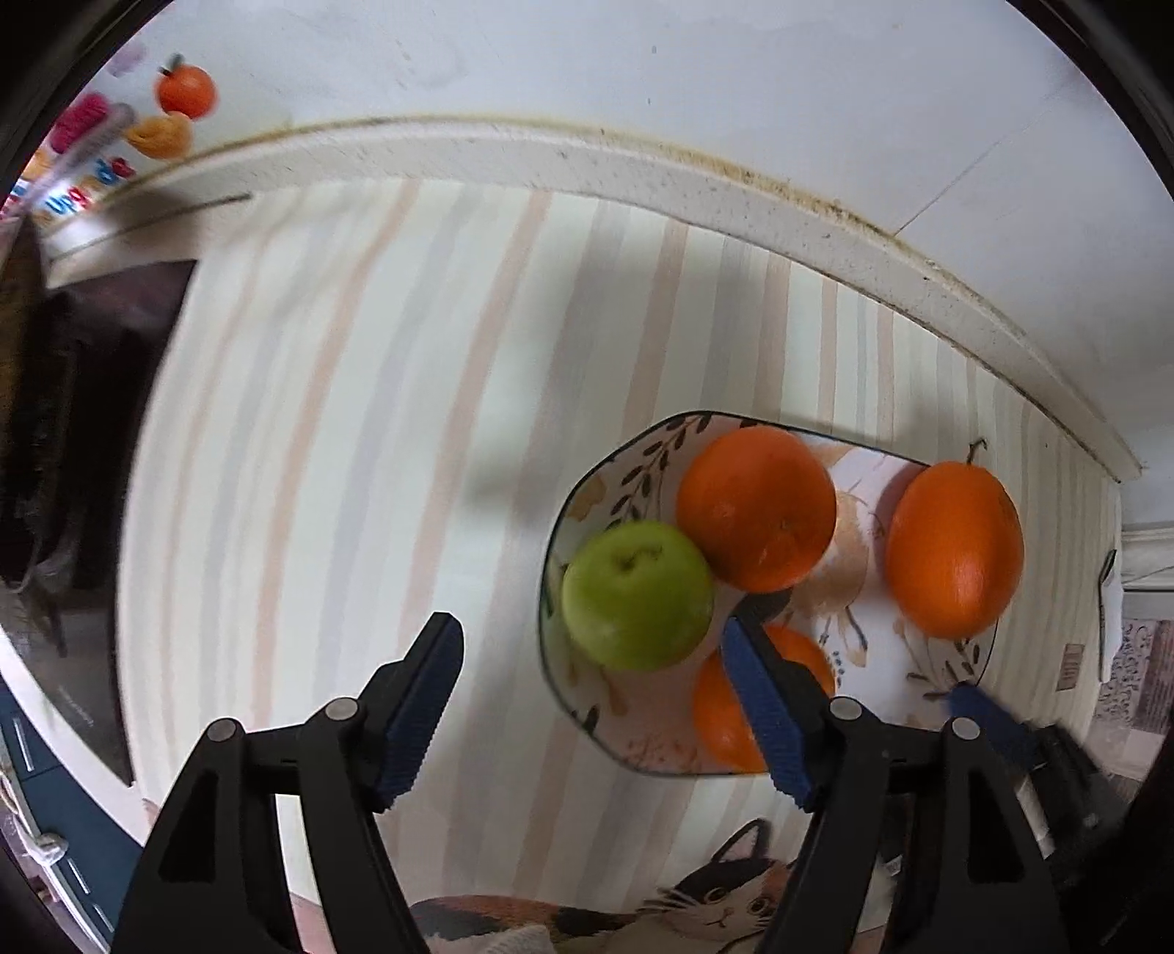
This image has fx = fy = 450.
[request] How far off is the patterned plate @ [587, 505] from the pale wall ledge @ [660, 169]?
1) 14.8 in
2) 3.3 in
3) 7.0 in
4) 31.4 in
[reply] 3)
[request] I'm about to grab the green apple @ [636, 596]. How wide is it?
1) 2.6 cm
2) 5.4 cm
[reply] 2)
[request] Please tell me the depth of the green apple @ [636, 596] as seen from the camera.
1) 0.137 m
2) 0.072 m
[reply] 1)
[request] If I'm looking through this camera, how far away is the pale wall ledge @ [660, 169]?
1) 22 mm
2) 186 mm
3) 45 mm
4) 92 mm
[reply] 2)
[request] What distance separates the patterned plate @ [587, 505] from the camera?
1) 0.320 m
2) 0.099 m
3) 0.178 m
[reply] 3)
